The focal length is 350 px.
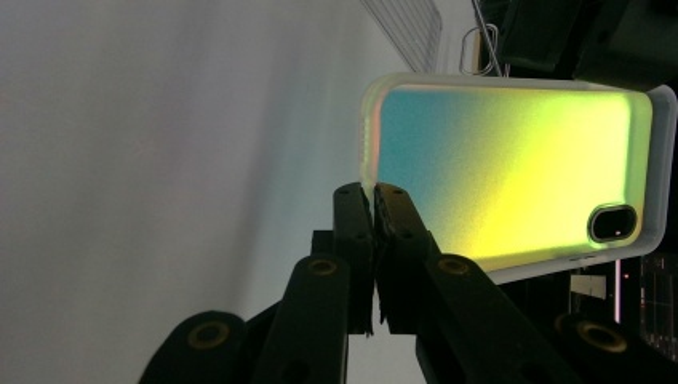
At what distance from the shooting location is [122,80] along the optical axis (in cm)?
12.5

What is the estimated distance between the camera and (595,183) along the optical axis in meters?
0.139

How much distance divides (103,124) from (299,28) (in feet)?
0.399

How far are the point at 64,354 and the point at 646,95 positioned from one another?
0.230m

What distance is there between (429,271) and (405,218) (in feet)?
0.048

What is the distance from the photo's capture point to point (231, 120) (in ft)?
0.535

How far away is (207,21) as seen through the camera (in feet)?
0.499

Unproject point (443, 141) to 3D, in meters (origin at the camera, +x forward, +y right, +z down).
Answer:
(0.099, 0.030, -0.014)

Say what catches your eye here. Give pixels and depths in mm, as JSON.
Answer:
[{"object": "case", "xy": [512, 181], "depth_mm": 120}]

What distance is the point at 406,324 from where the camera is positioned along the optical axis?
0.075m

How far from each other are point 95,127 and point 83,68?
0.065 feet

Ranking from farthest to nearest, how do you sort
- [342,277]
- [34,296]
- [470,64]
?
[470,64]
[34,296]
[342,277]

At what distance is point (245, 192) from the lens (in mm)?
171

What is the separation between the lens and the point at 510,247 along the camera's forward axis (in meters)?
0.128

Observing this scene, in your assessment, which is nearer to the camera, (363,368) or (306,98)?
(306,98)

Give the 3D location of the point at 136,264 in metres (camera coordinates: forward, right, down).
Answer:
(0.131, -0.076, 0.028)

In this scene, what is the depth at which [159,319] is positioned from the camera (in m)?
0.138

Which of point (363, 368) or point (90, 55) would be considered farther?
point (363, 368)
